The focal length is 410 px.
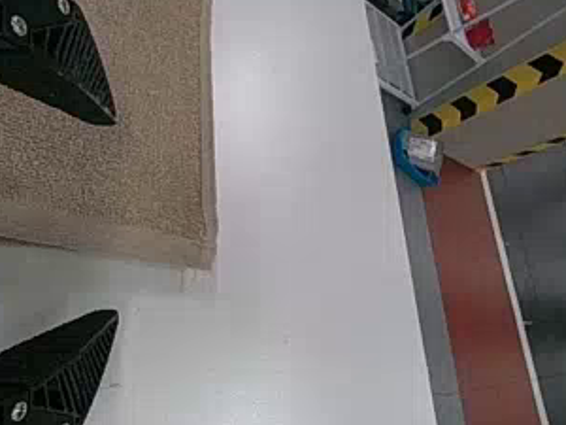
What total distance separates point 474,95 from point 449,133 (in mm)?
298

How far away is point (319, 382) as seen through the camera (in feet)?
0.935

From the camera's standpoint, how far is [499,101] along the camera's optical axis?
199.2 centimetres

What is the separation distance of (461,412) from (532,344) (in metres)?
1.100

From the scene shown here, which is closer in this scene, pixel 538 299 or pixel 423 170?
pixel 423 170

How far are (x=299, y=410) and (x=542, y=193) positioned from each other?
13.807ft

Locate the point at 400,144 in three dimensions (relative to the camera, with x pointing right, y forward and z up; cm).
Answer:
(59.3, 207.7, 34.2)

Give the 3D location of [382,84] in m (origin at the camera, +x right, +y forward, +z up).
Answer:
(0.505, 2.104, 0.655)

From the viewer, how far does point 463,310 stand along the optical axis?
2120 mm

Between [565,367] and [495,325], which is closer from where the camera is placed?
[495,325]

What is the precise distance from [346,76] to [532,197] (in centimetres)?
372.7

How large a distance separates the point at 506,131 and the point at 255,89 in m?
2.355

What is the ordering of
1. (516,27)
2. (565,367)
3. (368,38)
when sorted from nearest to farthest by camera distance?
(368,38) < (516,27) < (565,367)

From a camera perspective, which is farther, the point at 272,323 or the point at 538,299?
the point at 538,299

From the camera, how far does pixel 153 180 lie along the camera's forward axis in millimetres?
248

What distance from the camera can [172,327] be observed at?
0.231 metres

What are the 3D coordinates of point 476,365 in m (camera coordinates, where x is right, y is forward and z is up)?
(0.961, 2.039, -0.760)

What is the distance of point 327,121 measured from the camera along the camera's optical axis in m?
0.391

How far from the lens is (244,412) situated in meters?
0.242

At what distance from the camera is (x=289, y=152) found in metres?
0.343

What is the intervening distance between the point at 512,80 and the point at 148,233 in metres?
2.141

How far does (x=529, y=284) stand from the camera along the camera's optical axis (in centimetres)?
285.7

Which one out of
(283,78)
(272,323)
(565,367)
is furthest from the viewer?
(565,367)
